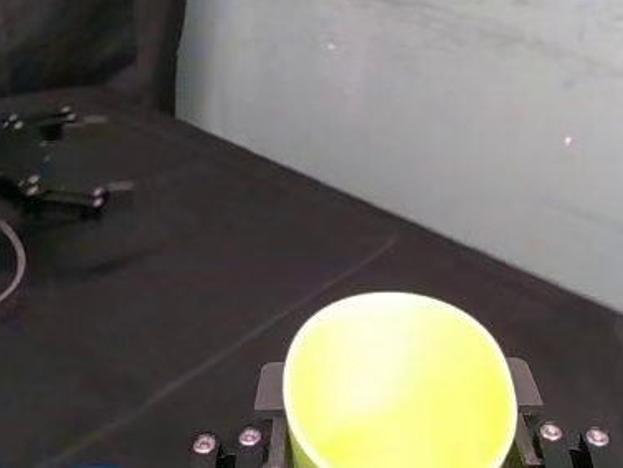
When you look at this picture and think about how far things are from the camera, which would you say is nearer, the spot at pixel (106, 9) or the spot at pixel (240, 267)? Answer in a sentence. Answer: Pretty sure it's the spot at pixel (240, 267).
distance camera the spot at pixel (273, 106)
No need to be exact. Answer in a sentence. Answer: It's about 44 inches away.
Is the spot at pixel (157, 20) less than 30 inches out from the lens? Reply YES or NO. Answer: NO
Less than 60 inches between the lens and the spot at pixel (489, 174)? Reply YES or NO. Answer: YES
